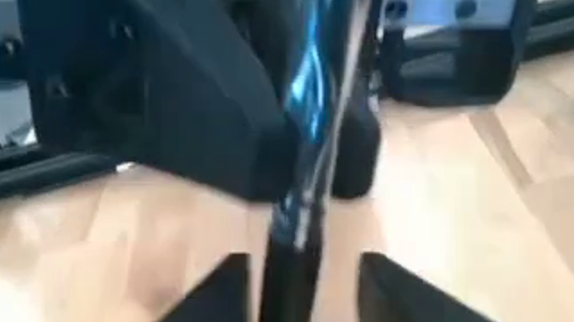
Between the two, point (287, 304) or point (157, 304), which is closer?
point (287, 304)

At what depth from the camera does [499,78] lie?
17.8cm

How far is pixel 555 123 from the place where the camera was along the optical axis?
474 mm

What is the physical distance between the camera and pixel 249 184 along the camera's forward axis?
7.8 centimetres

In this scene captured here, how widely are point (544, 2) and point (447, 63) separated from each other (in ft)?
1.669

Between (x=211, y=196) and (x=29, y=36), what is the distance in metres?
0.380

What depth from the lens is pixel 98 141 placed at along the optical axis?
0.127 meters

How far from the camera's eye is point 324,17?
0.076 m

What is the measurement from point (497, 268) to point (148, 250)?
0.829 feet

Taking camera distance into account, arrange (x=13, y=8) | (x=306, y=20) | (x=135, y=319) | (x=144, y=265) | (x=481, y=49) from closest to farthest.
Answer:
1. (x=306, y=20)
2. (x=13, y=8)
3. (x=481, y=49)
4. (x=135, y=319)
5. (x=144, y=265)

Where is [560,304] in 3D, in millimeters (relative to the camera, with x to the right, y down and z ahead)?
(150, 80, 331)

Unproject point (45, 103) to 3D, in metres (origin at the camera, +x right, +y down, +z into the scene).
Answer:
(-0.052, -0.012, 0.122)

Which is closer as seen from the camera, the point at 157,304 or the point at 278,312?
the point at 278,312

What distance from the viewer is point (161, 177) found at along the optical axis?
54.1cm

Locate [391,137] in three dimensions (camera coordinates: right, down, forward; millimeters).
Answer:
(88, -19, 511)

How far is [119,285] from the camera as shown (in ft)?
1.390

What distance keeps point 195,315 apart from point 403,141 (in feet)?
1.446

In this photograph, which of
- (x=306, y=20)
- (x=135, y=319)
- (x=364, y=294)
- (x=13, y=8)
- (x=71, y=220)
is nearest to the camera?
(x=306, y=20)

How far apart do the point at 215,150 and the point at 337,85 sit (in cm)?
2.1

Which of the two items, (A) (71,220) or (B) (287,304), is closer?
(B) (287,304)

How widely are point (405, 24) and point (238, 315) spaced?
4.13 inches

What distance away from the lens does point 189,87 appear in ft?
0.295

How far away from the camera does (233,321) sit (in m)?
0.082
